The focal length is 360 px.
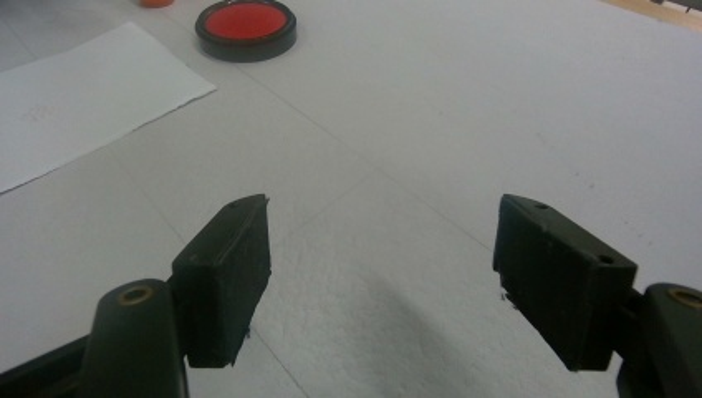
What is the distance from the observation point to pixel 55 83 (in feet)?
0.71

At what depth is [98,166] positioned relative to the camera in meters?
0.18

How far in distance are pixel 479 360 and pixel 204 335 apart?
9.7cm

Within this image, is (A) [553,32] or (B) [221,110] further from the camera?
(A) [553,32]

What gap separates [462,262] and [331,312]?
2.28 inches

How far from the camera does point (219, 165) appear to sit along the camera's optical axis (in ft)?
0.59

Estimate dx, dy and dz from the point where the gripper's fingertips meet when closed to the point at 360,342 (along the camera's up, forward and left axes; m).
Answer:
(-0.043, 0.016, 0.005)

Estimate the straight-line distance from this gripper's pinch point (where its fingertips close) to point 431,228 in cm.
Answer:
5.5

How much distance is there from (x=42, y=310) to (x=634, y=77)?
0.35 metres

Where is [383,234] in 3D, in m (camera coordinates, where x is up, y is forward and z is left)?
(-0.015, 0.157, -0.015)

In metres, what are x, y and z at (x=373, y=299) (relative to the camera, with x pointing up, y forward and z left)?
(-0.038, 0.138, -0.009)

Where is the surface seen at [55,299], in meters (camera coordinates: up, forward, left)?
(-0.037, 0.134, 0.111)

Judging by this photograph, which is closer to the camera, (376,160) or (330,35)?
(376,160)

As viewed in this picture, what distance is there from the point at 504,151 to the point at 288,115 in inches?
4.72

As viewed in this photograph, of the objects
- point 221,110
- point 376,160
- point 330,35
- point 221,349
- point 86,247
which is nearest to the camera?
point 221,349

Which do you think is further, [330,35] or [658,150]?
[330,35]

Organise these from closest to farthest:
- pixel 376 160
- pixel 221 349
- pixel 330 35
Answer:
1. pixel 221 349
2. pixel 376 160
3. pixel 330 35

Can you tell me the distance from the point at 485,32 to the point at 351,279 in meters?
0.23

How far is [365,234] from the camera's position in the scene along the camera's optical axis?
6.16 inches

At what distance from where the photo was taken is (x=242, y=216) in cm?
8.5

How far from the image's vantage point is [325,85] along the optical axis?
0.22 metres

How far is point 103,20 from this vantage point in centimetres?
26.5

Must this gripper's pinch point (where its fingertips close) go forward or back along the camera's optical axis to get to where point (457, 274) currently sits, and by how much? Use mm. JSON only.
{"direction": "forward", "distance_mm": 33}

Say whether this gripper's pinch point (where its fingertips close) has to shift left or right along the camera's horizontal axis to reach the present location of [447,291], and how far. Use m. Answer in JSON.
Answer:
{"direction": "right", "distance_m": 0.030}

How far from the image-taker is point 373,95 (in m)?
0.22

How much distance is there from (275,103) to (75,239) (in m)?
0.12

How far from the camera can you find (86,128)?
192mm
